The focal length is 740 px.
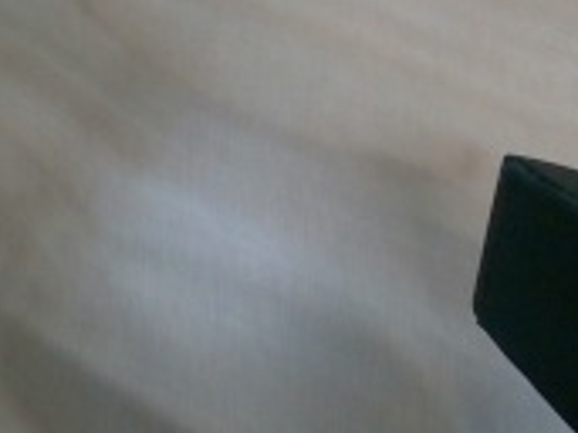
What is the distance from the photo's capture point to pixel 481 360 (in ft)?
0.409

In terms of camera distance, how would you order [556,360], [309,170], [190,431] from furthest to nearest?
[309,170], [190,431], [556,360]

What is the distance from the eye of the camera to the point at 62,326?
118 mm

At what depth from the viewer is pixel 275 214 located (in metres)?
0.132

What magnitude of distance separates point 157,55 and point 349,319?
0.063 m

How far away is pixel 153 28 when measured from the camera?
0.148 meters

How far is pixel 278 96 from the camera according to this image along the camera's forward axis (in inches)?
5.64

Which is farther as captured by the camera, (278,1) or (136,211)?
(278,1)

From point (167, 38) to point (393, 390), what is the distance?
0.079 m

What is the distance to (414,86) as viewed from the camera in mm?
148

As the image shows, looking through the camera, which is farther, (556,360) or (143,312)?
(143,312)

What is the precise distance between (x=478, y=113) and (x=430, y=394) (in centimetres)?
5.4

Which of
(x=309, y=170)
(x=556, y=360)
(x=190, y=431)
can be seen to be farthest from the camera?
(x=309, y=170)

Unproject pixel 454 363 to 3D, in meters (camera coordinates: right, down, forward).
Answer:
(0.024, 0.022, 0.124)

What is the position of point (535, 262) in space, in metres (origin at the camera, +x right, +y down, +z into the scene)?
(0.027, 0.005, 0.093)

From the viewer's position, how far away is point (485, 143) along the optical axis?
0.143 metres

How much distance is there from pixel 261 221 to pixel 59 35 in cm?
5.8

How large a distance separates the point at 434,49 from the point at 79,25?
71 millimetres

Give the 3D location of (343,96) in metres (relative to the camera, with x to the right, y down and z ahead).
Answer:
(0.010, -0.023, 0.145)

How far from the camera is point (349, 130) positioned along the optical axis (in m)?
0.142

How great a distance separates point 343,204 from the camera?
0.134m

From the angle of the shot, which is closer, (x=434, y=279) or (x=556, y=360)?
(x=556, y=360)
